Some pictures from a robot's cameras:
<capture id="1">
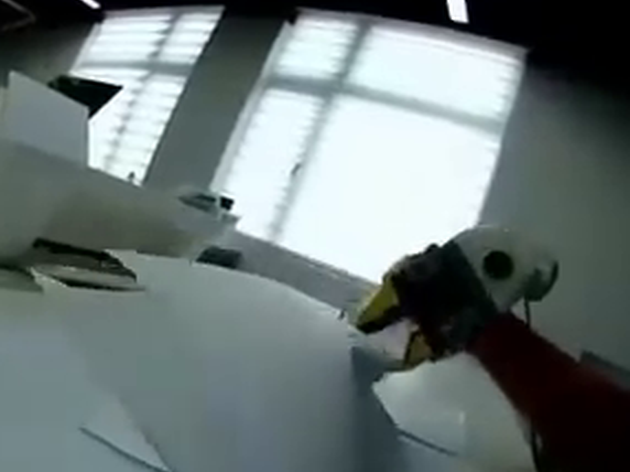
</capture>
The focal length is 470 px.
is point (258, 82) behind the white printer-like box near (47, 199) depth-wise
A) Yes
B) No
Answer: A
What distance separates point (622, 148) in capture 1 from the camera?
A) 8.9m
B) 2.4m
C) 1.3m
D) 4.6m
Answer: B
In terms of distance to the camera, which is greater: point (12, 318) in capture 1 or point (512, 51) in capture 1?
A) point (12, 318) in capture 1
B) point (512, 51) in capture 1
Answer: B
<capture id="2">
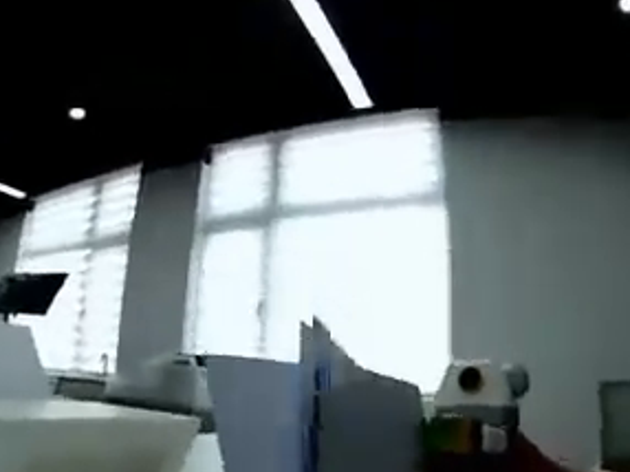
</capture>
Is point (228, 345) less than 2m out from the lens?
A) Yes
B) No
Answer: B
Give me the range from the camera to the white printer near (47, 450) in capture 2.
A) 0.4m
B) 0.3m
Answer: A
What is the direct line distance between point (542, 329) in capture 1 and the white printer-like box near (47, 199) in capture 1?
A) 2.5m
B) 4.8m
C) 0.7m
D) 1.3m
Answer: A
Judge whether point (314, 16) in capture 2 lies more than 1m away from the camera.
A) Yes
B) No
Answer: A
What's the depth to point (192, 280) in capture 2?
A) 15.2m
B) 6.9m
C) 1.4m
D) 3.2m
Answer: D
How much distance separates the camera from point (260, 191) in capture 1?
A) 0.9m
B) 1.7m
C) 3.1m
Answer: C
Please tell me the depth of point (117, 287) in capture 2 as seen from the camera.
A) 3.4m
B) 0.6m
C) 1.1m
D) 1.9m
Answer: A
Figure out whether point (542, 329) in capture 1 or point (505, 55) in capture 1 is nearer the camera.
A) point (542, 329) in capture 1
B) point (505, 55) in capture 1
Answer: A
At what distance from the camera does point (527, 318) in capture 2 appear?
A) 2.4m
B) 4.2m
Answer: A
